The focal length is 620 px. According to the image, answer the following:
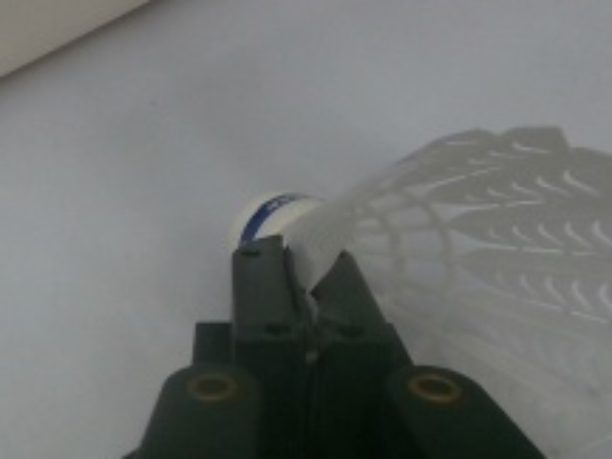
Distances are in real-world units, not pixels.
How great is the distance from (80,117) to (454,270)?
11.6cm

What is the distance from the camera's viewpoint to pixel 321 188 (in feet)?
0.592

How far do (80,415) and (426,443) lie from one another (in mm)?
106

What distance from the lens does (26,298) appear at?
0.154 m

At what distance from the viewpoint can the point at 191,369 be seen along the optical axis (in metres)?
0.075

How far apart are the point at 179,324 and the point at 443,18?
136 millimetres

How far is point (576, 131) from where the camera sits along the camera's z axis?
0.661 ft

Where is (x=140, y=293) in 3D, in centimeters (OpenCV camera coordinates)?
(-4.4, 1.7, 15.9)

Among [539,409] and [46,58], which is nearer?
[539,409]

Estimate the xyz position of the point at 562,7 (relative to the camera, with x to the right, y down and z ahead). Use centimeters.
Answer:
(8.6, -7.5, 22.5)

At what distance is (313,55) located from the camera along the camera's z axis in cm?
20.2

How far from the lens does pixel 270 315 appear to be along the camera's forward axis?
0.084 metres

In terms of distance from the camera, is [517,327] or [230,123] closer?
[517,327]

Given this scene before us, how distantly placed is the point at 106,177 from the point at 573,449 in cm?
13.7

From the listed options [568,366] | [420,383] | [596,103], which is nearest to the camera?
[420,383]

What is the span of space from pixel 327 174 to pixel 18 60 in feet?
0.314

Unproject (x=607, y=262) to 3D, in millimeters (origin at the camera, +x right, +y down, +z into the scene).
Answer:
(64, 7, 140)

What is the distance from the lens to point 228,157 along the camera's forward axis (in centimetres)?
18.1

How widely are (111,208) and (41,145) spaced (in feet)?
0.100

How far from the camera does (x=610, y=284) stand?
0.141 m

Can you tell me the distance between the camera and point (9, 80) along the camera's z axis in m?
0.182

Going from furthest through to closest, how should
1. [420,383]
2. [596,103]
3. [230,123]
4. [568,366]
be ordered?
[596,103]
[230,123]
[568,366]
[420,383]

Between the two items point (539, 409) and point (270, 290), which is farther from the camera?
point (539, 409)
